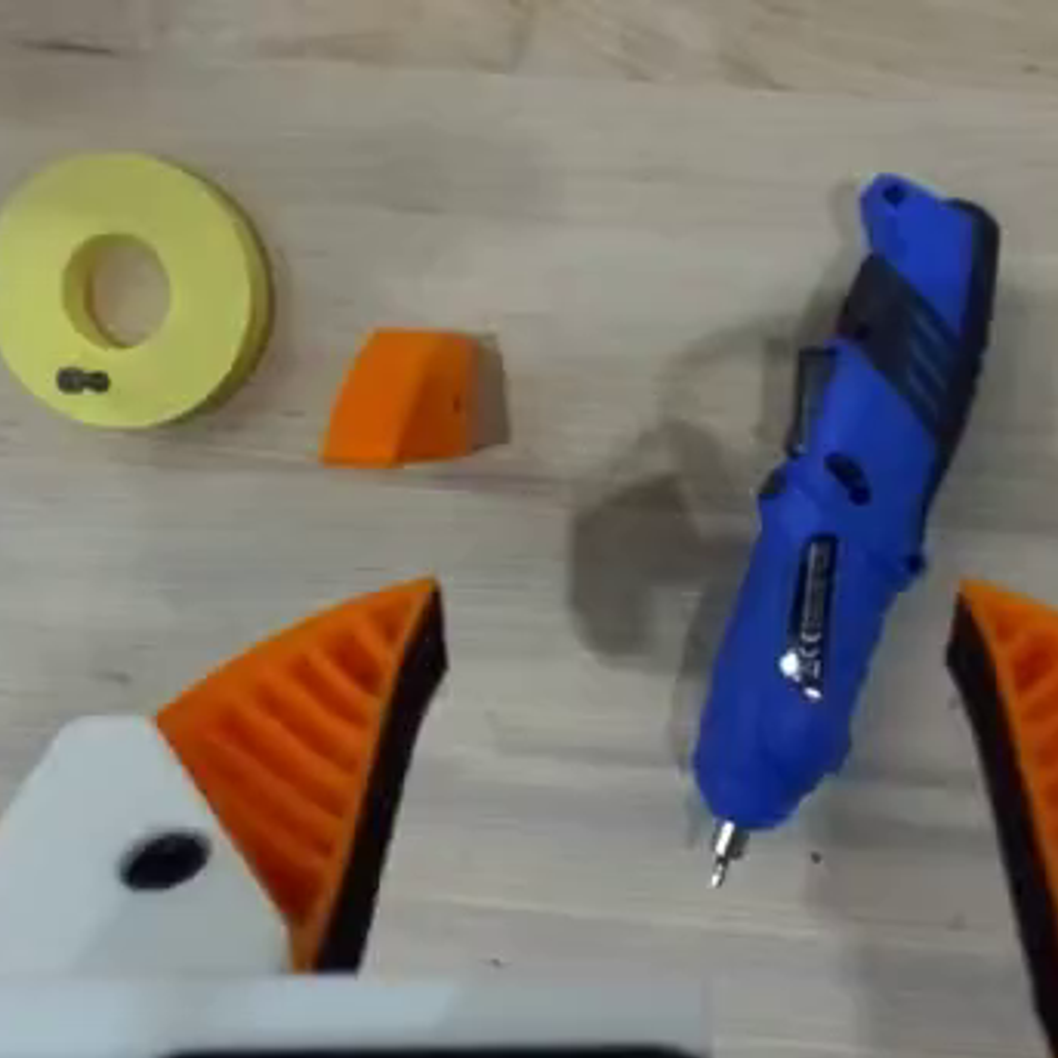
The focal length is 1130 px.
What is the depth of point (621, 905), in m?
0.400
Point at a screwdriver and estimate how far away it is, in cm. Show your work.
Pixel: (852, 630)
Opposite edges: (749, 835), (940, 197)
Size in the image = √((940 - 749)² + (835 - 197)²) = 666 px
Real size ≈ 20.3 cm
Distance from the camera = focal length × real size / size in the image = 1130 × 20.3 / 666 = 34.4 cm
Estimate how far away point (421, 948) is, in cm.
40.6
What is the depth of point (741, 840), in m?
0.377
